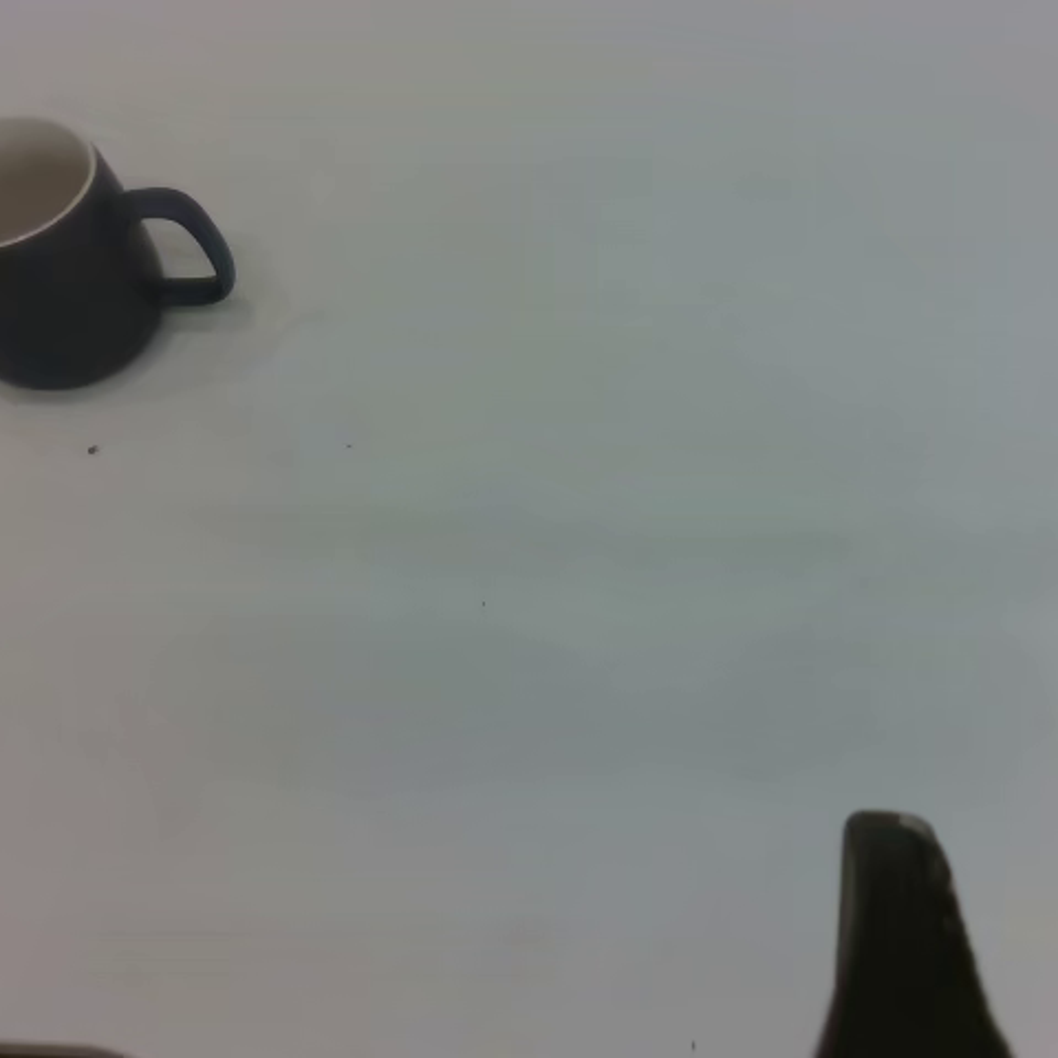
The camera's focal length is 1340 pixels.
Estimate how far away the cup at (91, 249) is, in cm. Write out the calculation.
True size ≈ 10.3 cm
Opposite edges: (91, 144), (91, 382)
Size in pixels = 382 - 144 = 238 px
Depth = focal length × true size / size in pixels = 1340 × 10.3 / 238 = 58.0 cm
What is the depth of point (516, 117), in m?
0.69
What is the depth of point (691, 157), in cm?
67.1
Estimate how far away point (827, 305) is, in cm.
62.0
